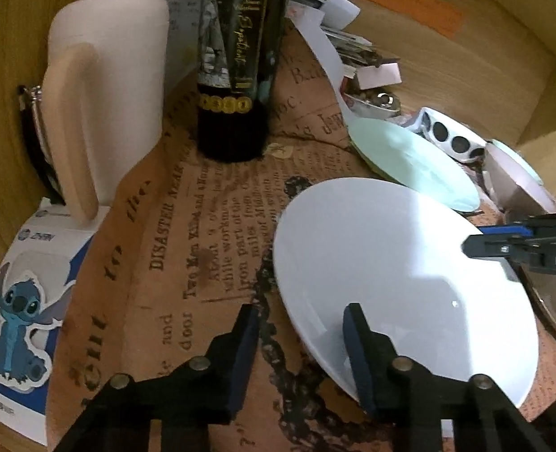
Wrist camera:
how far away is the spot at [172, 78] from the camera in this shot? 23.9 centimeters.
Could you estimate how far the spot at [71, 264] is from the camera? The spot at [71, 264] sits about 11.1 centimeters away.
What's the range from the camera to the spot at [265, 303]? Roughly 13.6 centimeters.
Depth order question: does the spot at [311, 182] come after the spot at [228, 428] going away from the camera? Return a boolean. True
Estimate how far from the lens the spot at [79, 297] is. That's 9.8 centimeters.
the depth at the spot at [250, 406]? The depth is 9.9 centimeters.
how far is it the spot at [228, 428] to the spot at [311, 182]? Close to 18.7 centimeters.
